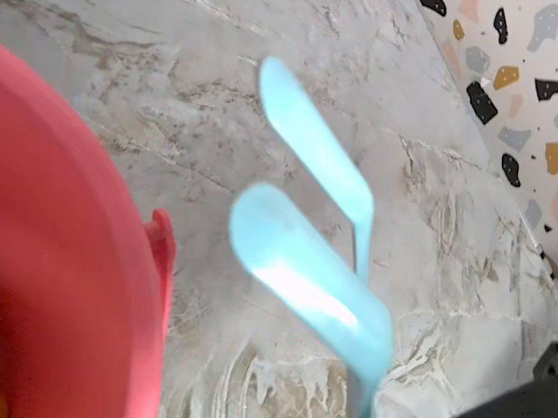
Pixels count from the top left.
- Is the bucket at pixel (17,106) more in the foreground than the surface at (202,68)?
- Yes.
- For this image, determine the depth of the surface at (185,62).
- 41.9 cm.
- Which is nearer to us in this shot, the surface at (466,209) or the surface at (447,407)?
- The surface at (447,407).
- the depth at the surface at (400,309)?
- 47.1 cm.
